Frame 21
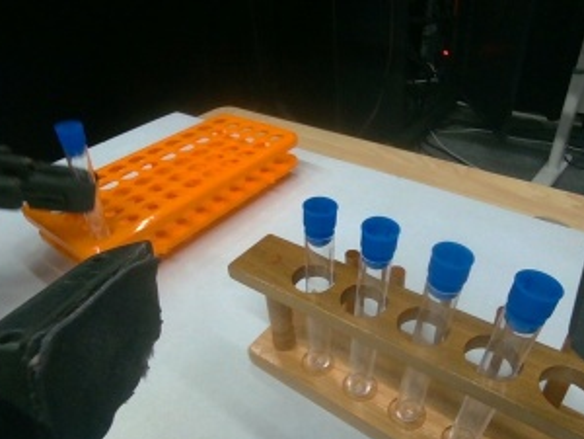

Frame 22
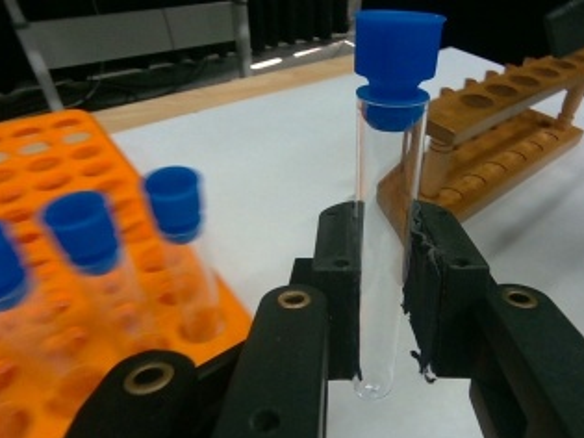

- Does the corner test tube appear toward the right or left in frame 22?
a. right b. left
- b.
